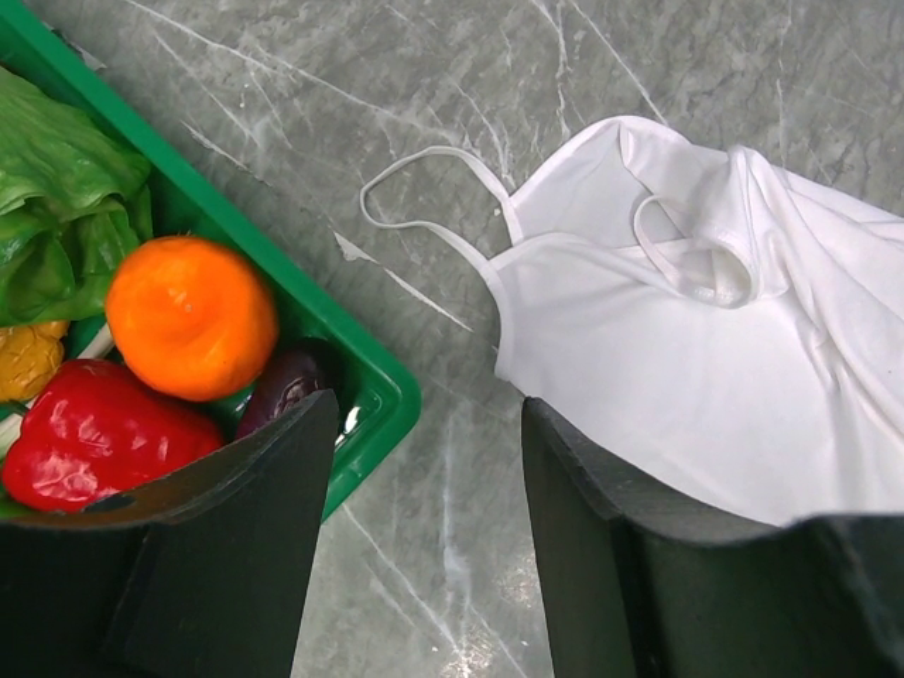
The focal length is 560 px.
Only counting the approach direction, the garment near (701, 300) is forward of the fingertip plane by one hundred forty-five millimetres.
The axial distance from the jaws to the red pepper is thirty-nine millimetres.
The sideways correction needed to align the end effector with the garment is one hundred fifty-one millimetres to the right.
